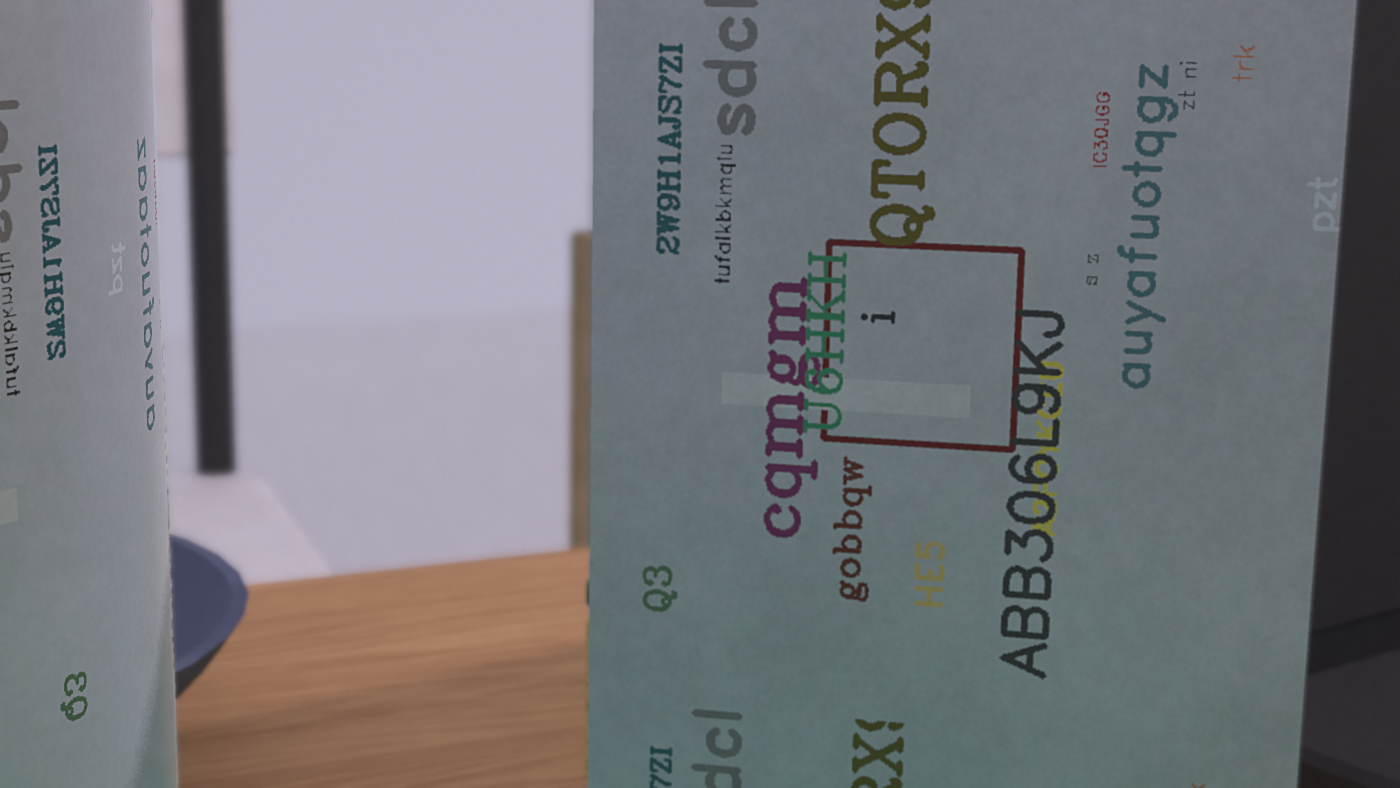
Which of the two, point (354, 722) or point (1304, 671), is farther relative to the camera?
point (354, 722)

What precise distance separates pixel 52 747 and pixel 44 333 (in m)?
0.042

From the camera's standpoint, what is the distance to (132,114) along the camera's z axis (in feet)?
0.724

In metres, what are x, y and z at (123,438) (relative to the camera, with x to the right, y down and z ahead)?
(-0.059, 0.005, 0.222)

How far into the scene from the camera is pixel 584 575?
1.736 ft

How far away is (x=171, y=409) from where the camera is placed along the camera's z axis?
391.2cm

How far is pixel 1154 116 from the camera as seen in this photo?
0.275 m

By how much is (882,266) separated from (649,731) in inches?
2.91

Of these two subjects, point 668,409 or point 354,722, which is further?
point 354,722

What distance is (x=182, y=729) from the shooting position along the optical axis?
421 millimetres

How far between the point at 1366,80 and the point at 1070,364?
0.607 ft

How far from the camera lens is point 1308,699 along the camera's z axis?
0.413 meters

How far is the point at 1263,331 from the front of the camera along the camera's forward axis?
0.912 ft

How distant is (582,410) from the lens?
6.814 ft

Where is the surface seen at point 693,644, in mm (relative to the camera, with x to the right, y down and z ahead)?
(-1, 35, 302)

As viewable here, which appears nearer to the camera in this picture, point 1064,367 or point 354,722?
point 1064,367

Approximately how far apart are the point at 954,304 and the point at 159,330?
10.5 centimetres

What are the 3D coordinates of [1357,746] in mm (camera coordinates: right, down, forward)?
(118, 63, 389)

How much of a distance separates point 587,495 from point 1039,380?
1805mm

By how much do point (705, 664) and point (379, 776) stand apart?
11.9 centimetres

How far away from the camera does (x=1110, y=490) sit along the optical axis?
286 mm
